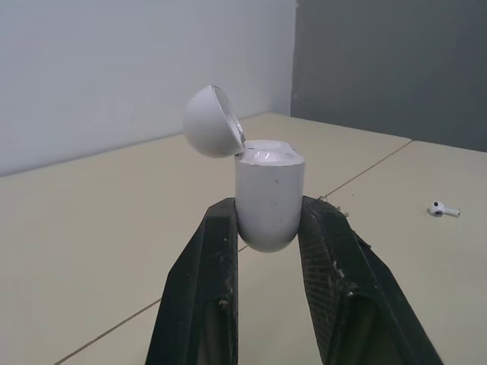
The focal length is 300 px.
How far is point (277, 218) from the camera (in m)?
0.08
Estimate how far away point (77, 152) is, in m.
0.55
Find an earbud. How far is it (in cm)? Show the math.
Position in the image: (437, 209)
Opposite edges: (428, 209), (459, 209)
Apparent span = 459 - 428 = 31 px
Real span ≈ 3.7 cm
Distance = focal length · real span / apparent span = 300 · 3.7 / 31 = 35.8 cm
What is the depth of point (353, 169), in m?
0.47
